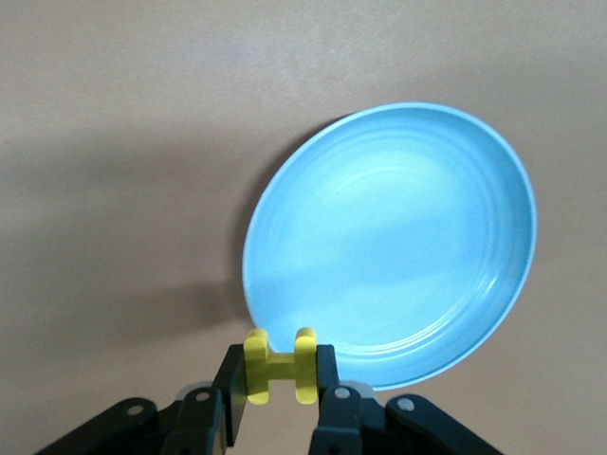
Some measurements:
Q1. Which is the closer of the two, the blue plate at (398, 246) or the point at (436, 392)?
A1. The blue plate at (398, 246) is nearer.

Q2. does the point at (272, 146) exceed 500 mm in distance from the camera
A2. Nope.

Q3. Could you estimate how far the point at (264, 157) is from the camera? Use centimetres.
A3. Estimated at 22.3 cm.

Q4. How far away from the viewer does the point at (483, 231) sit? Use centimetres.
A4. Roughly 25.8 cm.

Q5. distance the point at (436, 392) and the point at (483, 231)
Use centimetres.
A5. Close to 14.5 cm.

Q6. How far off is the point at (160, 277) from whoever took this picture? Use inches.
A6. 9.2 in.

